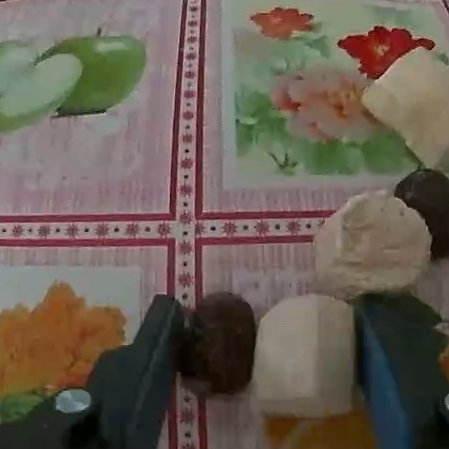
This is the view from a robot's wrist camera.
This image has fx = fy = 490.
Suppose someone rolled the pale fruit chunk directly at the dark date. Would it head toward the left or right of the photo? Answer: Left
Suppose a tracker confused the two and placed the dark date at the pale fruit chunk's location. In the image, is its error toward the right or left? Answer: Right
